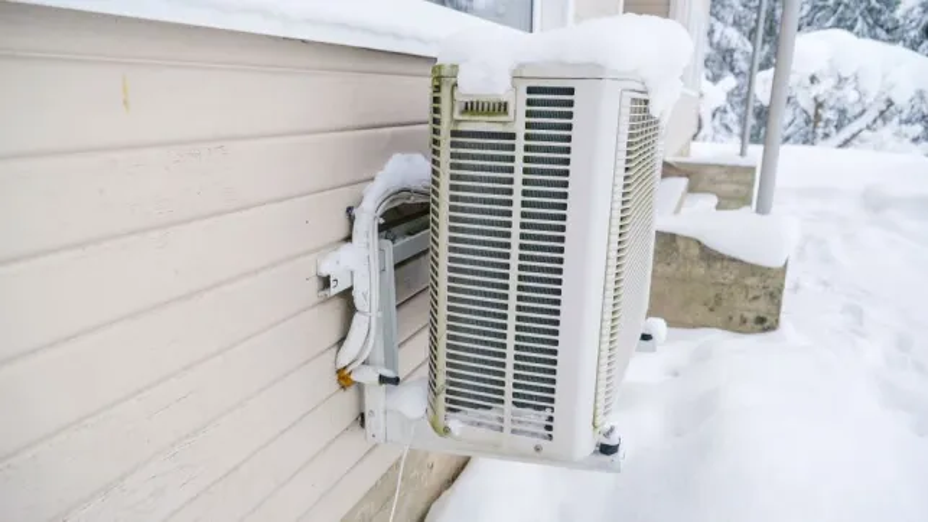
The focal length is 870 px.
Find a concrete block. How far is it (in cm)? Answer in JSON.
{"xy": [713, 289], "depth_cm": 296.8}
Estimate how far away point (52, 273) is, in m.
0.883
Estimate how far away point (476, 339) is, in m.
1.254
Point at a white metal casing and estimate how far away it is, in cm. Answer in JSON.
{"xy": [539, 255], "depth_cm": 118.8}
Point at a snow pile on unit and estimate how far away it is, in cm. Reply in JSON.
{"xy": [578, 46], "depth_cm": 112.9}
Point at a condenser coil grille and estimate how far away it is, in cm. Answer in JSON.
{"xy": [502, 268], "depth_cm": 120.5}
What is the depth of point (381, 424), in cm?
143.7
